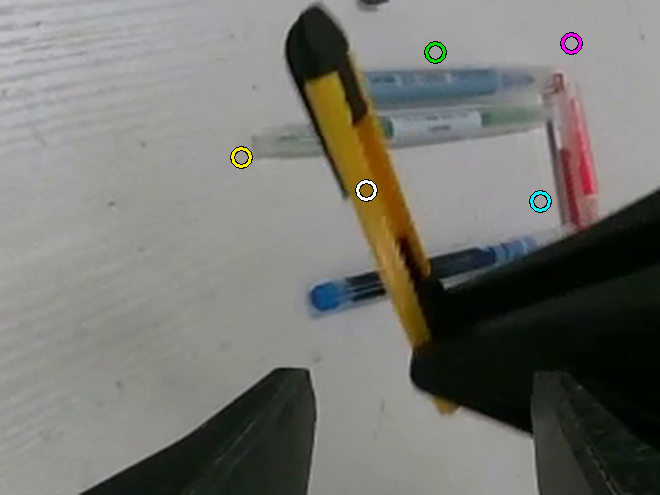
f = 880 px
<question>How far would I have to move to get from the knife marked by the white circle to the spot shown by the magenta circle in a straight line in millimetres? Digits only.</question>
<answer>263</answer>
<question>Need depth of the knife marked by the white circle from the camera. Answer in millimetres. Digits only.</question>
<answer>180</answer>
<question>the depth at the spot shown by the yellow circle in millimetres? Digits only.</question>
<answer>287</answer>
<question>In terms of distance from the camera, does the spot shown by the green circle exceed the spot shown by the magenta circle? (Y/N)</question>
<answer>N.</answer>
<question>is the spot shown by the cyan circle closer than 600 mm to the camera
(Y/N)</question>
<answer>Y.</answer>
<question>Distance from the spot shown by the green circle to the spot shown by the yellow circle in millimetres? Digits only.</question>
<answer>104</answer>
